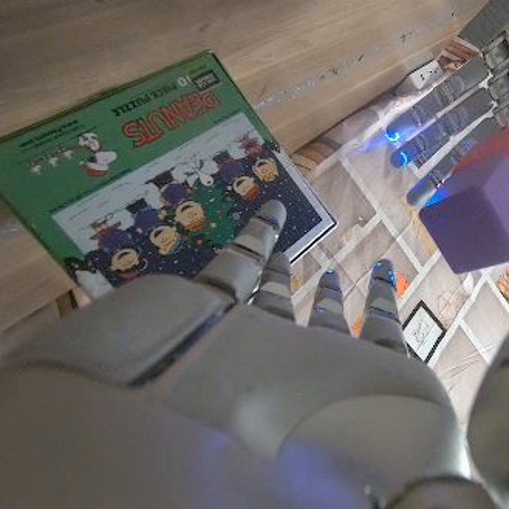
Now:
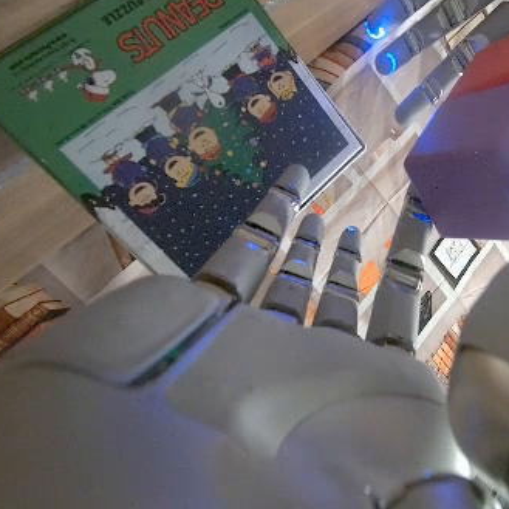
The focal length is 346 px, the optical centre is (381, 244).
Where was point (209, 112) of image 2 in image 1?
[198, 189]
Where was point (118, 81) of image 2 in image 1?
[117, 160]
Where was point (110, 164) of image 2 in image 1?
[98, 231]
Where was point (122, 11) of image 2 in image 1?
[131, 106]
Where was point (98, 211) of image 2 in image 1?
[78, 274]
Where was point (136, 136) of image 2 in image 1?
[127, 208]
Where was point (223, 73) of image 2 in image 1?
[214, 158]
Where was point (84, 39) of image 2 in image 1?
[92, 126]
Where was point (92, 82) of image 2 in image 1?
[93, 160]
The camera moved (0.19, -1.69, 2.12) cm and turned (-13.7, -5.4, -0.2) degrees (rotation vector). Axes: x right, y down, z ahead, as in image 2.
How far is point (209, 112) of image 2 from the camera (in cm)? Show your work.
Same point in image 1: (198, 189)
Lens distortion: small, but non-square pixels can throw off triangulation
Estimated depth ≈ 21.0 cm
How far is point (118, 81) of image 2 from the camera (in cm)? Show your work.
Same point in image 1: (117, 160)
Lens distortion: small, but non-square pixels can throw off triangulation
Estimated depth ≈ 19.3 cm
